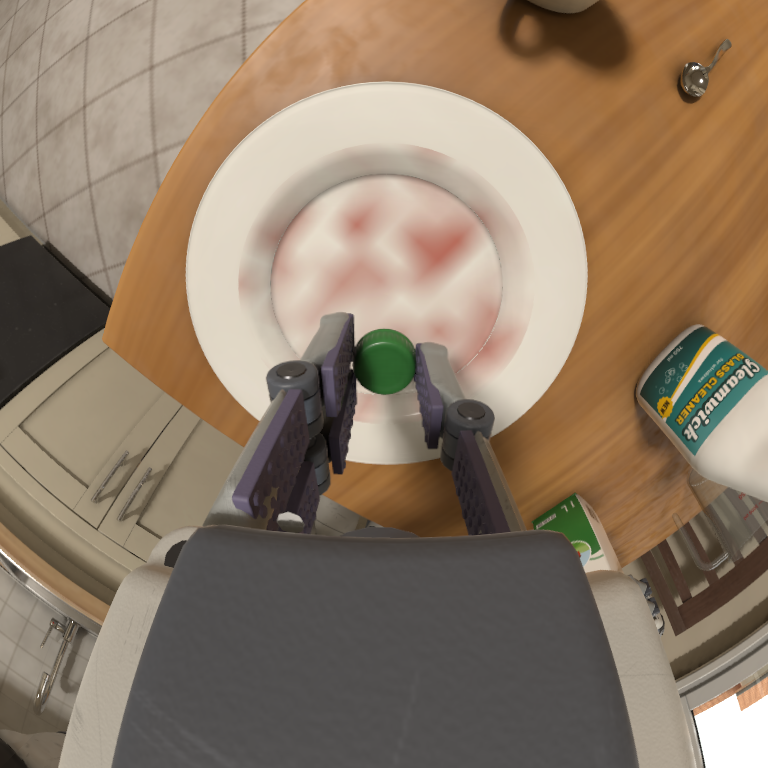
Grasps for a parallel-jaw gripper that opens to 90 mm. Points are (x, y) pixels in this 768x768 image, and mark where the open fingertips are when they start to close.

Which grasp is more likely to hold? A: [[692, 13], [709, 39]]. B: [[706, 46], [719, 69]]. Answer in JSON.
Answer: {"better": "B", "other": "misses"}

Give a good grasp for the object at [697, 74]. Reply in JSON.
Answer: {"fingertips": [[696, 52], [713, 79]]}

